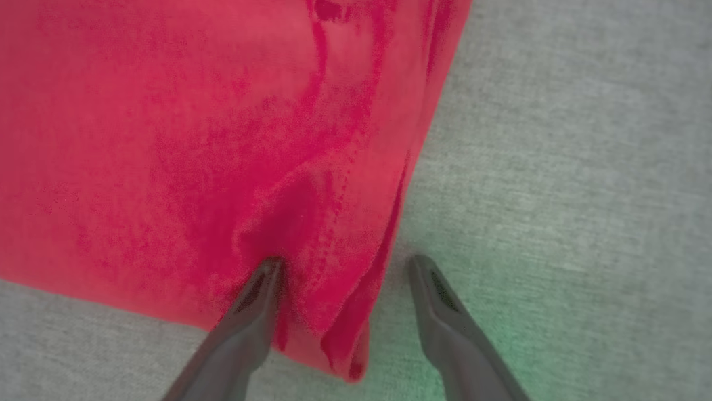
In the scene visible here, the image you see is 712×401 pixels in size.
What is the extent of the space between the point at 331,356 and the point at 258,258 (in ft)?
0.12

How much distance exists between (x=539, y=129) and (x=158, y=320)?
0.13 m

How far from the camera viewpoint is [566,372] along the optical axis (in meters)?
0.10

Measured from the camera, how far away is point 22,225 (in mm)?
105

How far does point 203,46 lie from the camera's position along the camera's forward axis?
9.9 cm

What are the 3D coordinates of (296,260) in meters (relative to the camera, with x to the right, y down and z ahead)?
(-0.017, 0.017, 0.096)

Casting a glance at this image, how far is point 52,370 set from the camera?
4.16 inches

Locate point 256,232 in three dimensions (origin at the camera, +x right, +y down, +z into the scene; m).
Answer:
(-0.029, 0.009, 0.096)

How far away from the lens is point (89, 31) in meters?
0.10

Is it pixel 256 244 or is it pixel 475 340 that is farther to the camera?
pixel 256 244

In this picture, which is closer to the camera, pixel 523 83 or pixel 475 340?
pixel 475 340

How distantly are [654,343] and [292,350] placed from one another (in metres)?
0.10

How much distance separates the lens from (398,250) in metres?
0.10

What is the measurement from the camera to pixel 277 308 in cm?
9.8

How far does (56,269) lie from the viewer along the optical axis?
4.15 inches

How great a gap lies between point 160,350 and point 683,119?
17.4cm

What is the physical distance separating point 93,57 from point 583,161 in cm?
15.4

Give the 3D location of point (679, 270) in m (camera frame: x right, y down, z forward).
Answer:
(0.093, 0.020, 0.096)

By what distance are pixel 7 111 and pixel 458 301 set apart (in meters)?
0.16

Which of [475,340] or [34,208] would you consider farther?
[34,208]

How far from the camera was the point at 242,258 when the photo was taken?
9.8 cm
